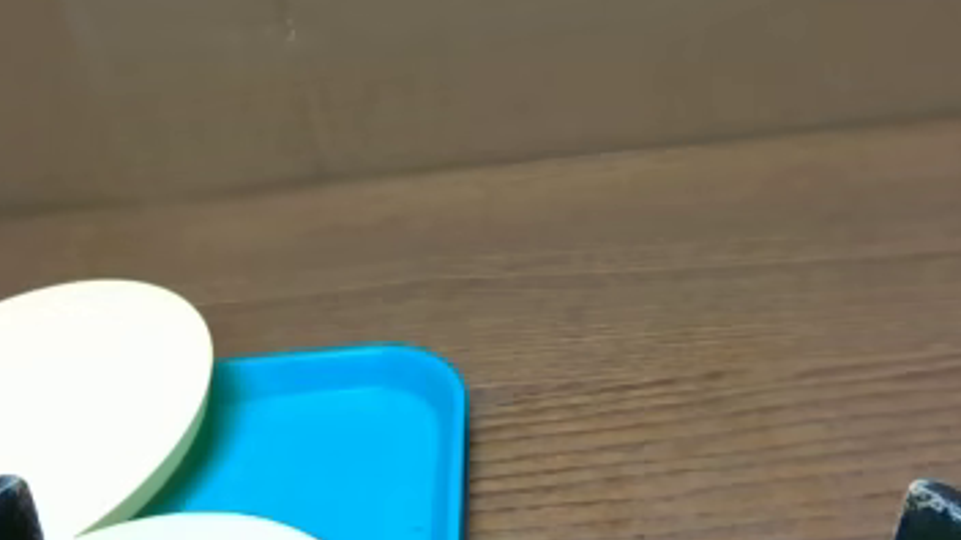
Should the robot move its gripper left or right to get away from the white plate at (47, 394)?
right
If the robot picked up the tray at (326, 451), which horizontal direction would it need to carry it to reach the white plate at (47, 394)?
left
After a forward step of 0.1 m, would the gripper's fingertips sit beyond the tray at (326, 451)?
no
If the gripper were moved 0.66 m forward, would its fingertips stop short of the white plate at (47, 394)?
no
